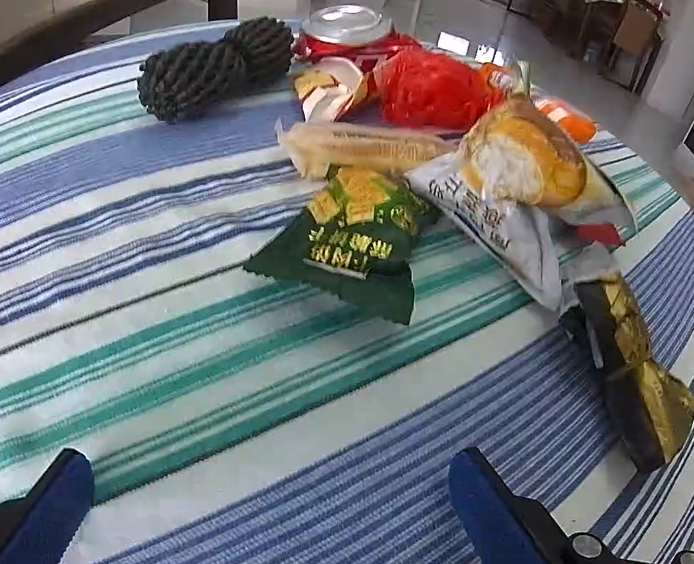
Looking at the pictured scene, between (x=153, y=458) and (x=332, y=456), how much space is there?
0.166 ft

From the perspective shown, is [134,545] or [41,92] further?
[41,92]

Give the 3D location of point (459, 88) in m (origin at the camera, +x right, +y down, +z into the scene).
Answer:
(0.073, -0.120, 0.248)

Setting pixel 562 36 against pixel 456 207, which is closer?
pixel 456 207

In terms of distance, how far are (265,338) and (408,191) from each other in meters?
0.090

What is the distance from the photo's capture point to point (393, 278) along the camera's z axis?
152 millimetres

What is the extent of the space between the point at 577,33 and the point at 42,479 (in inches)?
177.40

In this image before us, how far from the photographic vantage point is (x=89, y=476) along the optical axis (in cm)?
9.1

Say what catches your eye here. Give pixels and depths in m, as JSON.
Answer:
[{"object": "green packet", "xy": [346, 245], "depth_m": 0.157}, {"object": "red plastic bag", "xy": [425, 87], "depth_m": 0.234}, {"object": "striped cloth", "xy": [132, 302], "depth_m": 0.139}]

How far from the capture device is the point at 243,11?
6.892 ft

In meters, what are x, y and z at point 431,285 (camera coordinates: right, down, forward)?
(0.033, 0.001, 0.171)

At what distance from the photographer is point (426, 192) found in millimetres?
191

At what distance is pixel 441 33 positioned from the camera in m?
2.506

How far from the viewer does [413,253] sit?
182 mm

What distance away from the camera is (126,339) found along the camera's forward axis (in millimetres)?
128

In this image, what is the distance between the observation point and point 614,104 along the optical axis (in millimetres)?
2596

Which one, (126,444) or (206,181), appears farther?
(206,181)

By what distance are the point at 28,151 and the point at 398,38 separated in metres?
0.266
